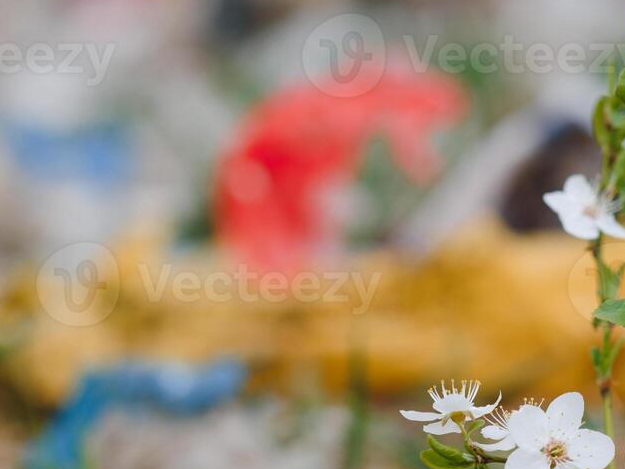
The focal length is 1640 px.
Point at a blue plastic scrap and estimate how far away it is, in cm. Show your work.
Pixel: (133, 398)
Edge pixels: (25, 454), (239, 360)
Apparent size = √((239 - 25)² + (454 - 360)²) = 234 px
True size ≈ 10.4 cm
Depth = focal length · true size / apparent size = 1640 · 10.4 / 234 = 72.9 cm
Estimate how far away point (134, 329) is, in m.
0.843
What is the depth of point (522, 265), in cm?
79.2
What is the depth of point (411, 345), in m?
0.795
